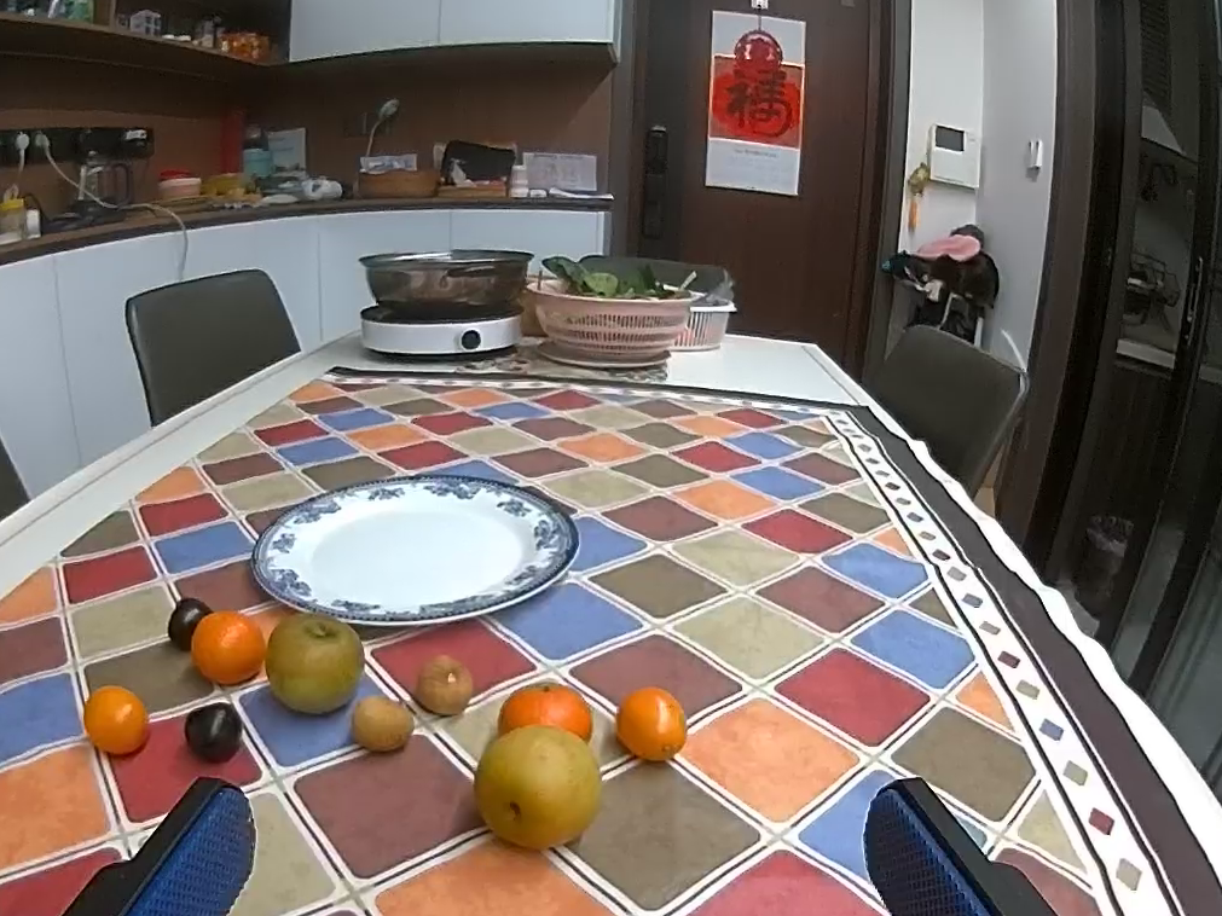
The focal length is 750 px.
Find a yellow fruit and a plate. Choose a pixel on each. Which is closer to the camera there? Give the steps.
Yellow fruit: at (538, 784), depth ~ 26.2 cm
Plate: at (411, 550), depth ~ 50.0 cm
Comparison: 26.2 < 50.0
Closer to the camera: yellow fruit
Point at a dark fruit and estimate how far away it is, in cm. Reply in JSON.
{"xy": [216, 724], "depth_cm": 30.6}
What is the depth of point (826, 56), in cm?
204.4
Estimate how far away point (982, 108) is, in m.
1.876
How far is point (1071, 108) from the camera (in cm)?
135.3
